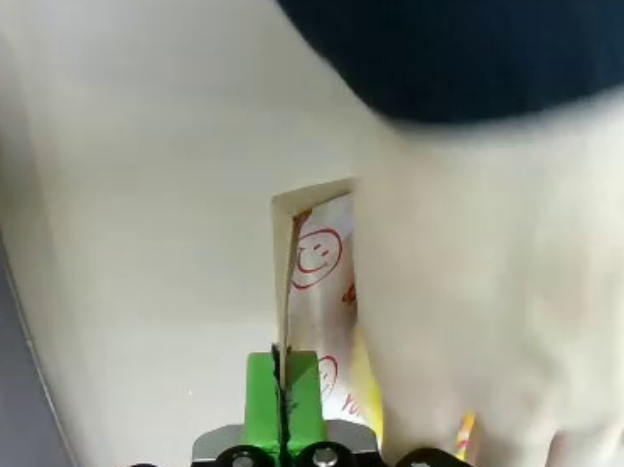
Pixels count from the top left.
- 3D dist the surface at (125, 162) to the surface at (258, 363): 0.203 m
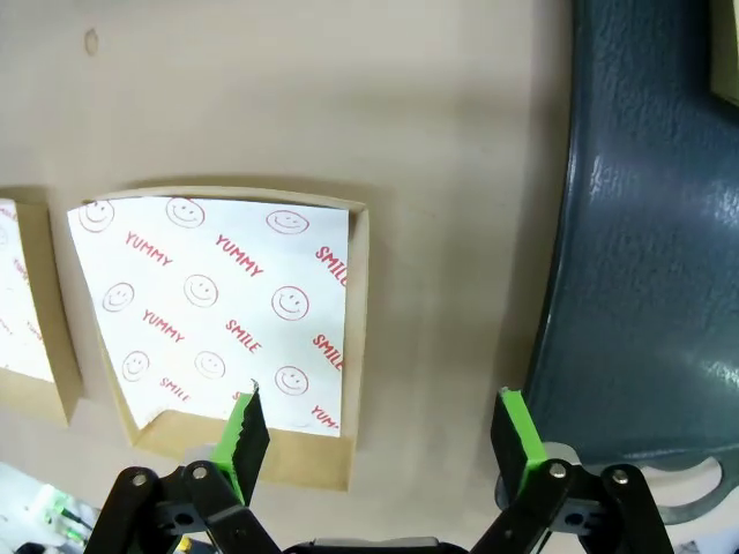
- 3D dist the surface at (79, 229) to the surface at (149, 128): 0.058 m
